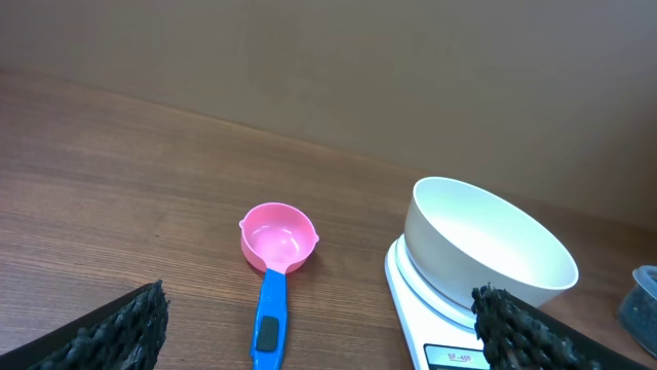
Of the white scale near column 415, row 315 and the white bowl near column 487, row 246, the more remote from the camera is the white bowl.
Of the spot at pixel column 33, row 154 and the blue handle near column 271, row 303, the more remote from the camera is the spot at pixel column 33, row 154.
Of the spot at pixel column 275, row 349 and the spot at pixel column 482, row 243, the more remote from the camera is the spot at pixel column 482, row 243.
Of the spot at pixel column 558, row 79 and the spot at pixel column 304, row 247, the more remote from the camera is the spot at pixel column 558, row 79.
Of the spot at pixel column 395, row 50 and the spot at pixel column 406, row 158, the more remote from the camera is the spot at pixel column 406, row 158.
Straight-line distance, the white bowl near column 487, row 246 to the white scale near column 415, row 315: 5.6 inches.
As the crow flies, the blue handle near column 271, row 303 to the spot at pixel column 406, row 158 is 18.2 inches.
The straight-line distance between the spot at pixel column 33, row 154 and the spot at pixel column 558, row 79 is 31.5 inches.
